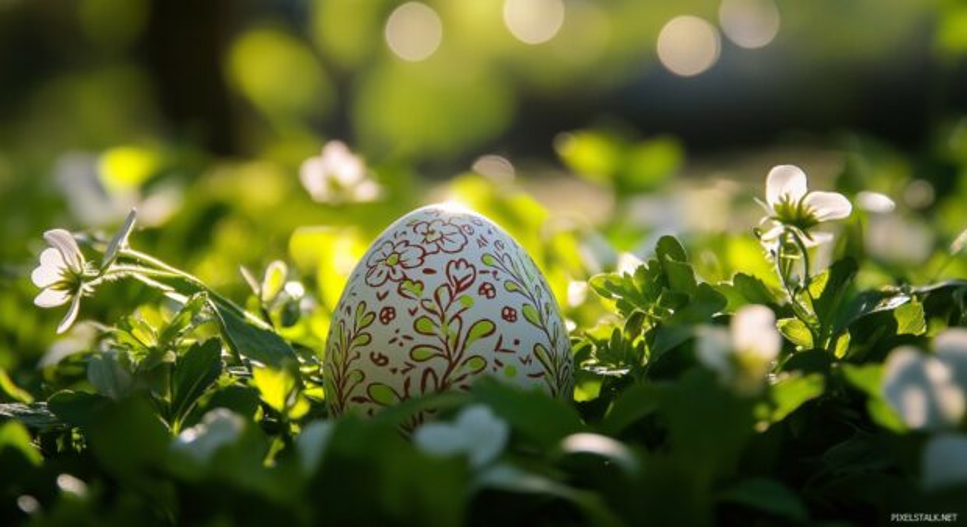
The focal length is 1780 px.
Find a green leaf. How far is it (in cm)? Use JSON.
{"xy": [529, 412], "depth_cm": 30.3}
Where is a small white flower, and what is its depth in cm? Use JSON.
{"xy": [61, 275], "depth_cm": 33.7}
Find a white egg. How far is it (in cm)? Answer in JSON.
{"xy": [443, 315], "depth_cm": 33.2}
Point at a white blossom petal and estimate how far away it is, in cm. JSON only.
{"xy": [465, 435], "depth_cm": 28.8}
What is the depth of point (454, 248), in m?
0.34
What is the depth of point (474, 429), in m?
0.29
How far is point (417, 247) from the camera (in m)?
0.34
